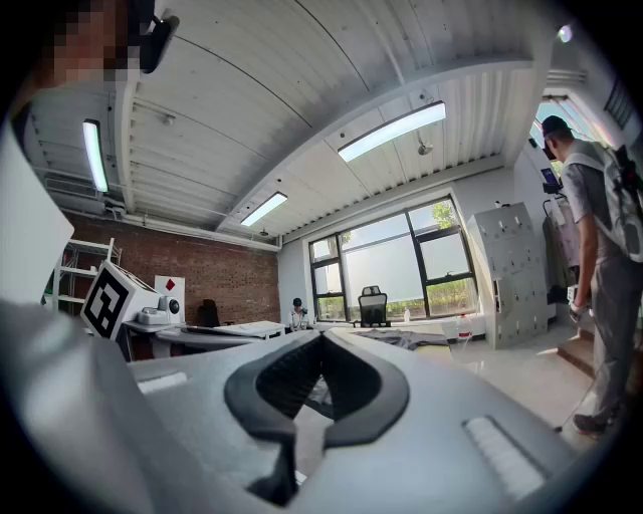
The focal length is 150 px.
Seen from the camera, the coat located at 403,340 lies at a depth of 2.7ft.
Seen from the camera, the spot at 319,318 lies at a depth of 12.7ft.
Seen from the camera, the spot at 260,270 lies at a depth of 13.5ft.
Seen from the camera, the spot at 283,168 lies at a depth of 5.7ft.
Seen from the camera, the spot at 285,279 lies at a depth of 14.2ft.
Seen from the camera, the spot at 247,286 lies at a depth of 12.1ft.
